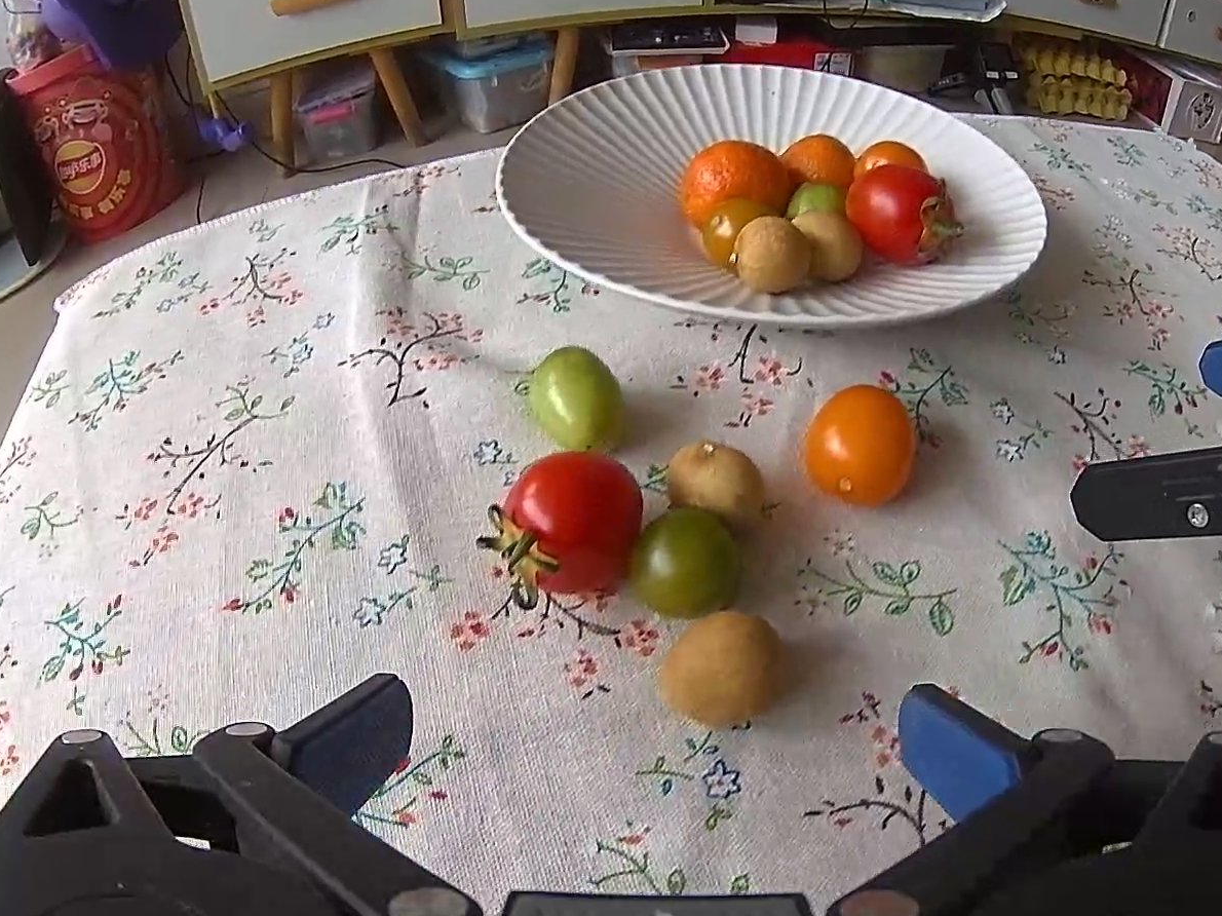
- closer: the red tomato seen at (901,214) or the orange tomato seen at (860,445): The orange tomato
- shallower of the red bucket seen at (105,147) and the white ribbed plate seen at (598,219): The white ribbed plate
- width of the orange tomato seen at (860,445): 3.2 cm
